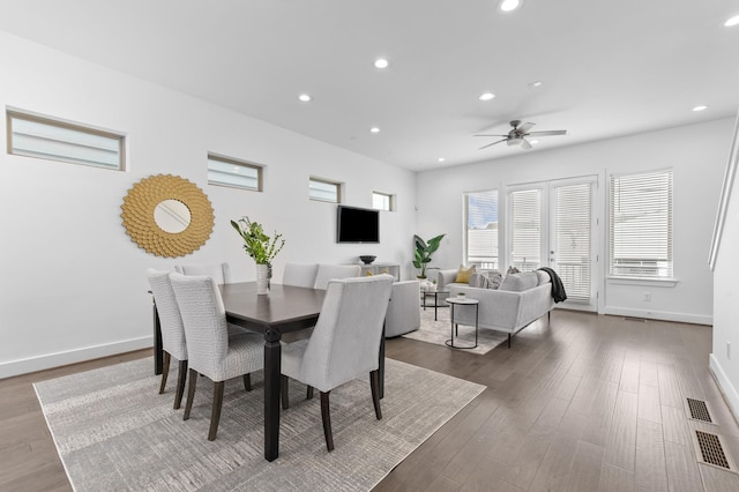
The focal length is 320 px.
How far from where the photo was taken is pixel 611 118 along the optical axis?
15.1 feet

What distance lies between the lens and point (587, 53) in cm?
304

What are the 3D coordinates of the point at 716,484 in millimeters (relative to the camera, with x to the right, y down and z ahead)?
(1720, 1182, 1606)

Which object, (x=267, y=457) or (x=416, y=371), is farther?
(x=416, y=371)

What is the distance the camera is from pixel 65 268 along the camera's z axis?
3.16 metres

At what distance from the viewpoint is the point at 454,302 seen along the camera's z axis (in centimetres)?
389

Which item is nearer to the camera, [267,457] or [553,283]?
[267,457]

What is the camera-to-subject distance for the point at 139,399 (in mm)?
2477

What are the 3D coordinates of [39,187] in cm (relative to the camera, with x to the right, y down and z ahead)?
(-308, -55, 303)

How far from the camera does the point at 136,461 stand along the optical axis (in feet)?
5.81

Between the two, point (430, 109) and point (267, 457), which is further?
point (430, 109)

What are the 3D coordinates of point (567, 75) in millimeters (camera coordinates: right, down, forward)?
(2105, -1811, 3445)

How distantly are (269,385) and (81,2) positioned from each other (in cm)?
317

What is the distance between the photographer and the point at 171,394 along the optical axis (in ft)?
8.37

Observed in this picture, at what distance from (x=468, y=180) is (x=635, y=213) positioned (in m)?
3.03

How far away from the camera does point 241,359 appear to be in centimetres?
201

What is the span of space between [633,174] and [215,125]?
6532 millimetres

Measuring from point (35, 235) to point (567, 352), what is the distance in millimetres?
5482

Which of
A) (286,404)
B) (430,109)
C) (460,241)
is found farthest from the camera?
(460,241)

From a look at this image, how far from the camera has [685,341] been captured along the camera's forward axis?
4.01 m

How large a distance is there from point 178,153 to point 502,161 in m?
5.85

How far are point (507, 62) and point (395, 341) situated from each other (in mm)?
3266

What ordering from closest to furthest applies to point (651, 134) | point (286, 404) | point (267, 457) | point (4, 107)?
point (267, 457), point (286, 404), point (4, 107), point (651, 134)
